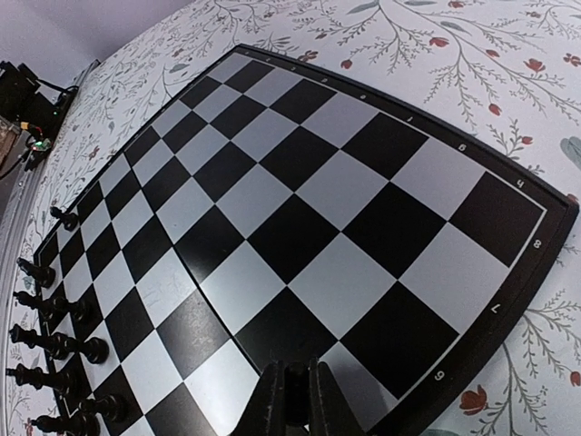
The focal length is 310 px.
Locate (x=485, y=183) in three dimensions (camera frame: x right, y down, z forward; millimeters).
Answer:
(82, -14, 114)

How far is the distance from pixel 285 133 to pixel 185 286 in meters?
0.10

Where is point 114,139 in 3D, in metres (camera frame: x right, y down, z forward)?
(-0.187, -0.081, 0.285)

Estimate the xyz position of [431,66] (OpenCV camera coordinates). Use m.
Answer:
(0.095, -0.101, 0.179)

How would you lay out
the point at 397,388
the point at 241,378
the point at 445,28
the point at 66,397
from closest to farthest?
the point at 397,388
the point at 241,378
the point at 66,397
the point at 445,28

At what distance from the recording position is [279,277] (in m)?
0.13

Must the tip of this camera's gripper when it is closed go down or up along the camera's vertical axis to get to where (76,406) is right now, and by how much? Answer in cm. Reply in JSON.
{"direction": "down", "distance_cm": 6.0}

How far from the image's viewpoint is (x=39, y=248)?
22.2 cm

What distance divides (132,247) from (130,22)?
23.28 inches

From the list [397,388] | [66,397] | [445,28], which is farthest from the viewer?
[445,28]

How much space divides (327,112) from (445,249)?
98 mm

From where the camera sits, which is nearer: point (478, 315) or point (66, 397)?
point (478, 315)

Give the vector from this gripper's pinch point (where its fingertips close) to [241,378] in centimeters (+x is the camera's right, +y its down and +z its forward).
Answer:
(-2.2, 1.3, 1.9)

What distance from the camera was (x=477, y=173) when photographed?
0.12m

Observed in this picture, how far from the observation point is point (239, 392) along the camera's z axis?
0.11 m

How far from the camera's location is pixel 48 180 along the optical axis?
322mm

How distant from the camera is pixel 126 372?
13.0 cm

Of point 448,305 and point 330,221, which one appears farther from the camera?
point 330,221

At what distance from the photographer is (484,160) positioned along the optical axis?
4.68 inches

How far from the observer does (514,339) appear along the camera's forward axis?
96 millimetres

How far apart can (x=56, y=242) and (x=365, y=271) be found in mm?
247

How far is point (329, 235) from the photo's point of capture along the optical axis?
12.9 cm

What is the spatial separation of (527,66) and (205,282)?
9.51 inches

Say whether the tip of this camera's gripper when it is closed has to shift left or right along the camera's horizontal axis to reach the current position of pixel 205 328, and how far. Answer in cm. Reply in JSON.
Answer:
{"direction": "left", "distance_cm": 4.0}

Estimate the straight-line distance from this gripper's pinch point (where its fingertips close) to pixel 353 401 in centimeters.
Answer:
2.4

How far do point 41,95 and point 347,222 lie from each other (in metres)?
0.56

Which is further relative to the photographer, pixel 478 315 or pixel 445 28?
pixel 445 28
